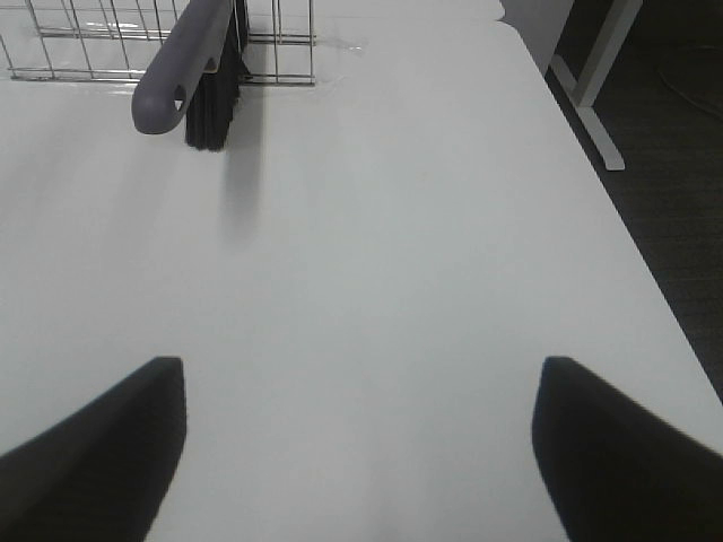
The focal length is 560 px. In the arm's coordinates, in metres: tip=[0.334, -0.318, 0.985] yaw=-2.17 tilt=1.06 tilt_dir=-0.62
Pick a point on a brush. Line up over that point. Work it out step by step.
Brush: at (186, 68)
Spot straight below the gripper: below the image
Gap right in the image ≈ -0.106 m
Gap up in the image ≈ 0.278 m
Image right, in the arm's axes = (cos(yaw), sin(yaw)) = (cos(-2.17), sin(-2.17)) = (-0.564, -0.826)
Image up, in the arm's axes = (-sin(yaw), cos(yaw)) = (0.826, -0.564)
Move = gap right * image right + gap up * image up = -0.106 * (-0.564, -0.826) + 0.278 * (0.826, -0.564) = (0.289, -0.069) m
Goal = tip + move = (0.334, -0.318) + (0.289, -0.069) = (0.623, -0.387) m
Length of the move = sqrt(0.289^2 + (-0.069)^2) = 0.297 m
Already lined up (within 0.02 m)? 0.297 >= 0.02, so no
